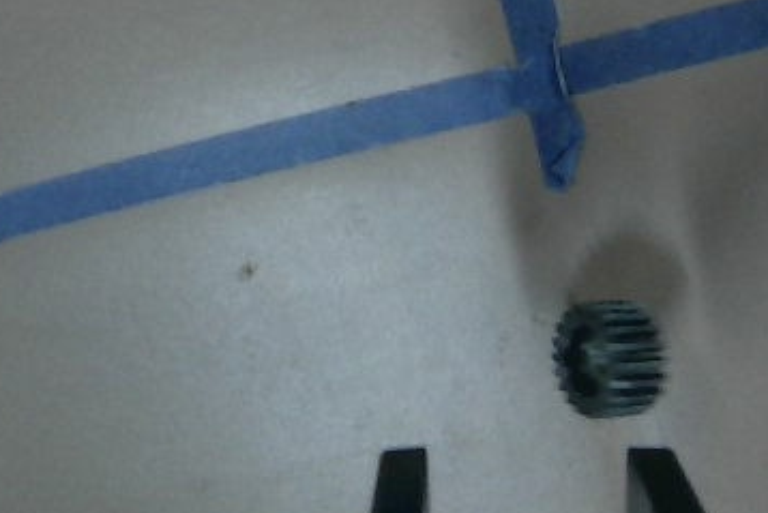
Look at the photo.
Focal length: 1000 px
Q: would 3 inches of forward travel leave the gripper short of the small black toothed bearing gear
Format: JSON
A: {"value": false}
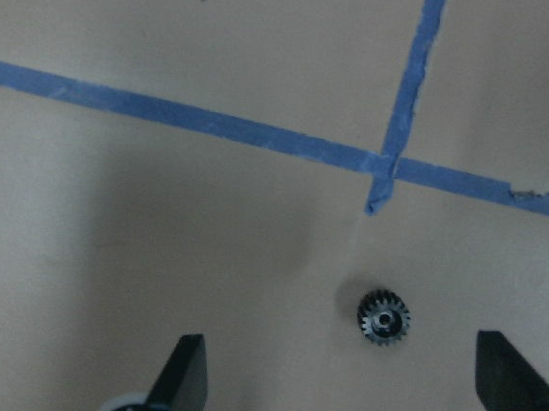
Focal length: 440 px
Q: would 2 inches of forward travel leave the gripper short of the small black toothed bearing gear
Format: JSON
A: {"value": false}
